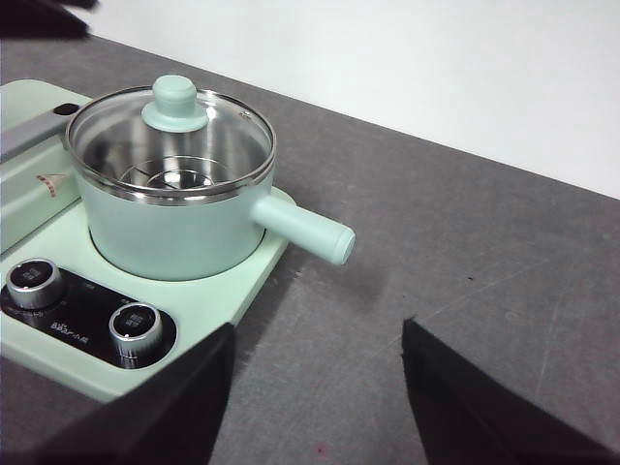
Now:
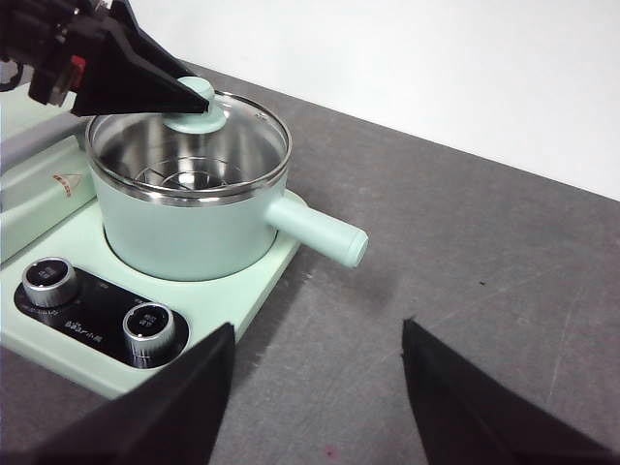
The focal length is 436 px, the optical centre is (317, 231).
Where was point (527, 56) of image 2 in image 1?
[513, 52]
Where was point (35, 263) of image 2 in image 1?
[19, 265]
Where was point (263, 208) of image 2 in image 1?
[249, 207]
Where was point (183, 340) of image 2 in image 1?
[171, 340]
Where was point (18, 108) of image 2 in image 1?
[3, 107]
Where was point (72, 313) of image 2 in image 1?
[57, 314]
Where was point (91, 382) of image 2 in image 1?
[77, 383]
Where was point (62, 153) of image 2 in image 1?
[46, 153]
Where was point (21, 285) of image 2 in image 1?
[6, 287]
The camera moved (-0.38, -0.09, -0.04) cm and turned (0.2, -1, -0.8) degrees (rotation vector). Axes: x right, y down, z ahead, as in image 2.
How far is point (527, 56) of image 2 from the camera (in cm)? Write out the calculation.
Same point in image 1: (513, 52)
Lens distortion: small
With the camera's turn undone = (513, 52) rotated by (-0.2, 1, 0.8) degrees = (524, 55)
Disparity in x = 524 - 527 = -3 px, too small to triangulate
Depth ≈ 61.4 cm
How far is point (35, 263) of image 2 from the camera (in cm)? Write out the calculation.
Same point in image 1: (19, 265)
Lens distortion: small
With the camera's turn undone = (19, 265) rotated by (-0.2, 1, 0.8) degrees = (30, 262)
Disparity in x = 30 - 35 = -5 px, too small to triangulate
Depth ≈ 31.7 cm
